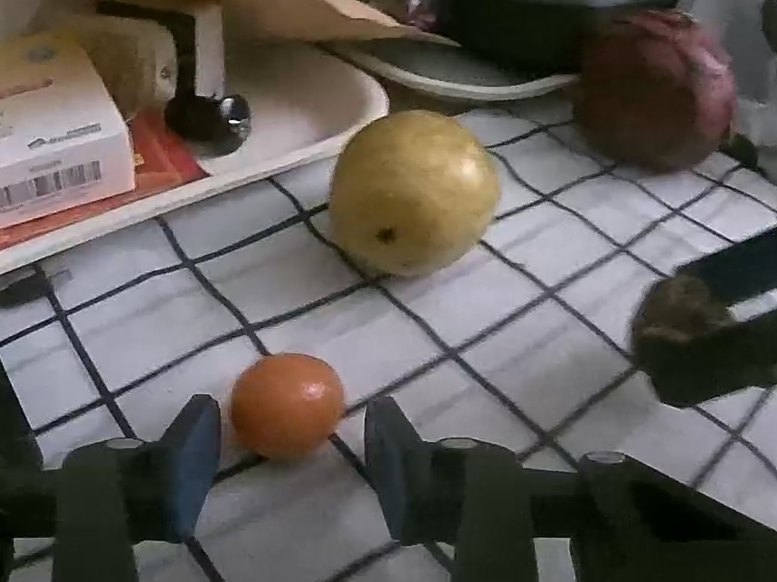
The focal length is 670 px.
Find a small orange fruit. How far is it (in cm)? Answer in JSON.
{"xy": [288, 405], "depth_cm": 15.6}
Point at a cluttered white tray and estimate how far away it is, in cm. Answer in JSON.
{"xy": [299, 127], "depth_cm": 28.7}
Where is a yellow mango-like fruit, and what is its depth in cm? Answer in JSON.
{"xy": [412, 191], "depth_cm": 19.1}
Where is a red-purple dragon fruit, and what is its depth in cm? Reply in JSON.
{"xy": [657, 89], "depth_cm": 24.8}
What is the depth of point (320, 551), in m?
0.14
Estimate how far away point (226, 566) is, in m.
0.14
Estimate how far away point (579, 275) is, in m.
0.22
